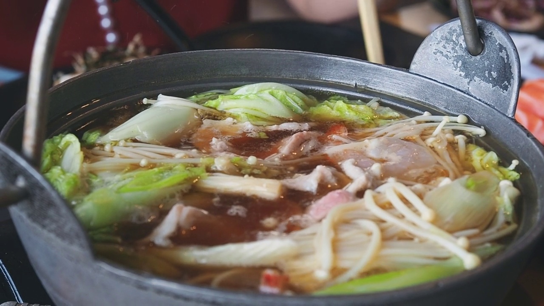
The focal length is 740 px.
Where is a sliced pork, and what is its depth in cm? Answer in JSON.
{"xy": [386, 156], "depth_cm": 36.5}
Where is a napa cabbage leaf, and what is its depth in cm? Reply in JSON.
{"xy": [63, 164], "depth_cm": 34.7}
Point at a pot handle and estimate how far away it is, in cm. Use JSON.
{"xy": [470, 68], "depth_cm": 39.6}
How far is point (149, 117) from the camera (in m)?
0.38
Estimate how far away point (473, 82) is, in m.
0.40
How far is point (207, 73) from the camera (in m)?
0.43
